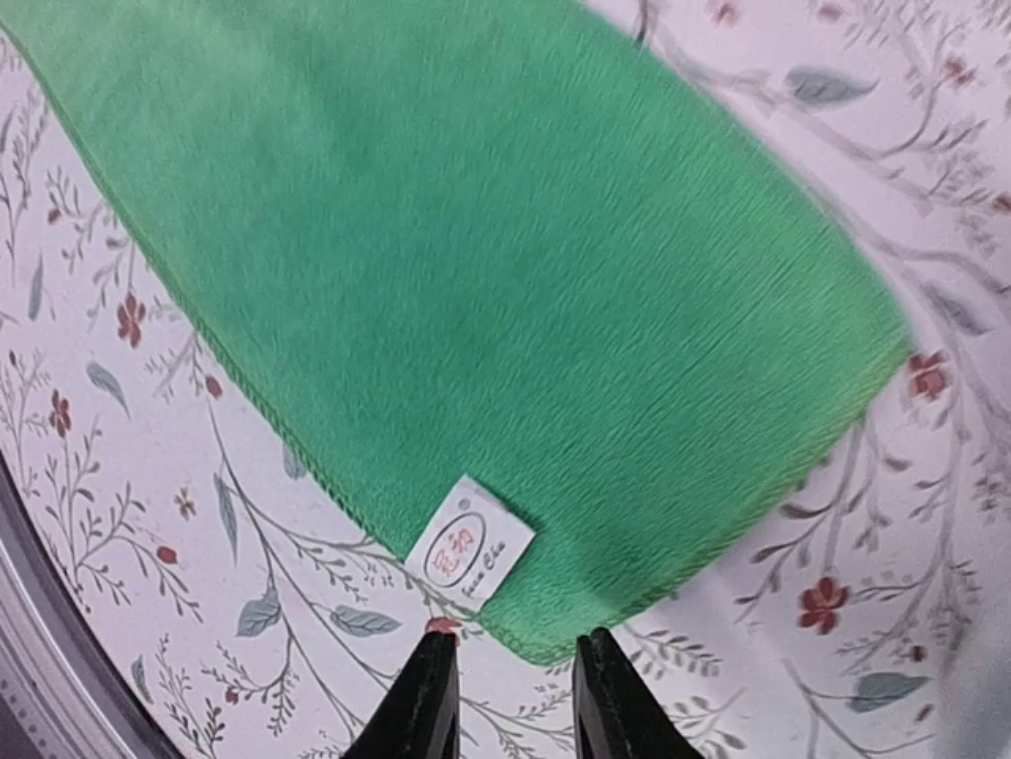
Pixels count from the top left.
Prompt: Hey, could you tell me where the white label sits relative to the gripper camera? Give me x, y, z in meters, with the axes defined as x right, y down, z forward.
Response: (-0.010, 0.044, 0.135)

